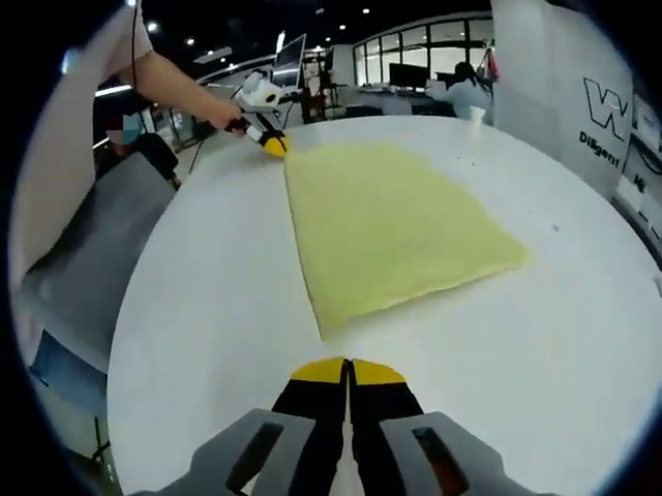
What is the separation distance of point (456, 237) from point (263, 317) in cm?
18.6

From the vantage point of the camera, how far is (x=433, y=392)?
4.13 inches

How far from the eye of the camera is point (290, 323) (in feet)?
0.481

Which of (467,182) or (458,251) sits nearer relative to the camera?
(458,251)

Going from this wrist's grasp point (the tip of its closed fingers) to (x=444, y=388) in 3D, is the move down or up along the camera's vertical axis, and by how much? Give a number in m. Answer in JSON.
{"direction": "down", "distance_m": 0.023}

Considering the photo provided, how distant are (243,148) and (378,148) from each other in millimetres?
390

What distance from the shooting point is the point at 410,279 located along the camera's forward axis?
164 millimetres

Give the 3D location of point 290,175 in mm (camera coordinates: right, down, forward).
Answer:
(-84, -132, 319)

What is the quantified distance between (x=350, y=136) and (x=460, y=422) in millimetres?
542

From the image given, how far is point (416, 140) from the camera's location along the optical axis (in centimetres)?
43.2

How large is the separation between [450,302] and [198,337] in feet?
0.652

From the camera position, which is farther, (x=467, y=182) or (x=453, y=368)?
(x=467, y=182)

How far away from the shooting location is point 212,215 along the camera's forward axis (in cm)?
26.6

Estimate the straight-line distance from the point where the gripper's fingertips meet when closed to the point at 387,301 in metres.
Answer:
0.040

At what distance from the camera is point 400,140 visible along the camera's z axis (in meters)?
0.429

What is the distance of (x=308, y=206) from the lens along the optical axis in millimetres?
249

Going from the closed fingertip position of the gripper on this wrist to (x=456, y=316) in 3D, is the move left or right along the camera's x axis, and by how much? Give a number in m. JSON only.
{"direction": "right", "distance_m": 0.070}

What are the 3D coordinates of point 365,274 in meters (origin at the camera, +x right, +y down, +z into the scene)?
(0.017, 0.012, 0.172)

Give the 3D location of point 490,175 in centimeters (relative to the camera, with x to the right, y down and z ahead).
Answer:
(26.0, -14.8, 30.2)

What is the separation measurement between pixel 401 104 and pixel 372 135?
192.1cm

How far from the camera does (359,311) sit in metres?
0.149

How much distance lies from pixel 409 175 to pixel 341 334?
249mm

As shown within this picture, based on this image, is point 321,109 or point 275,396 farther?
point 321,109

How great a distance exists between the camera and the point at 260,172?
0.353 meters

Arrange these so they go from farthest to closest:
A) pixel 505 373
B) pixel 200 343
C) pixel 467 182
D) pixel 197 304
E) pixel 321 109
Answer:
1. pixel 321 109
2. pixel 467 182
3. pixel 197 304
4. pixel 200 343
5. pixel 505 373

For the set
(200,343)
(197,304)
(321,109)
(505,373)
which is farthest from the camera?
(321,109)

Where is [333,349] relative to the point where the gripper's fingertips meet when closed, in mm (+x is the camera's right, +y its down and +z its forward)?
(-18, 3, 4)
